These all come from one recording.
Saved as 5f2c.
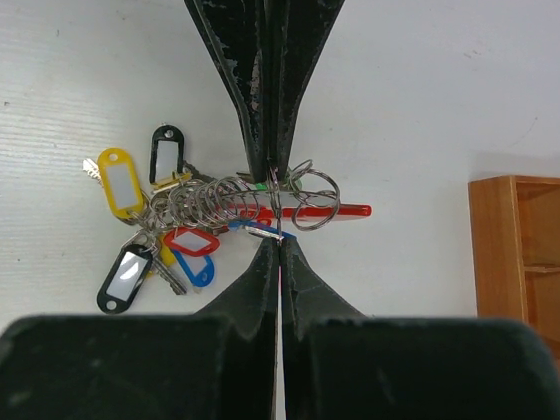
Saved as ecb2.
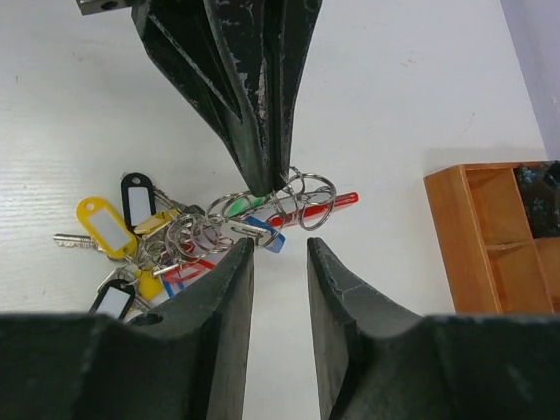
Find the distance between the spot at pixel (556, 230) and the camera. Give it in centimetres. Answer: 39.4
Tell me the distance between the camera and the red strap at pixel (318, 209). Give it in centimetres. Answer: 17.7
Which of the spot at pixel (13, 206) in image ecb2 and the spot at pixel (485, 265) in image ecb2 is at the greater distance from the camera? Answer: spot at pixel (485, 265) in image ecb2
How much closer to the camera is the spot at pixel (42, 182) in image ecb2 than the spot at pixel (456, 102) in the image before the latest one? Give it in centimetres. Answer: 13.8
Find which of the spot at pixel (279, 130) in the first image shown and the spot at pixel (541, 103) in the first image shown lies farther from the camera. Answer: spot at pixel (541, 103) in the first image shown
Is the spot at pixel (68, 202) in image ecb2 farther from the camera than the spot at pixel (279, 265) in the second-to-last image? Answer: yes
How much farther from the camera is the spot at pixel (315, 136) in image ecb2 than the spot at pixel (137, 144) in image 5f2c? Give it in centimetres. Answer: 10.0
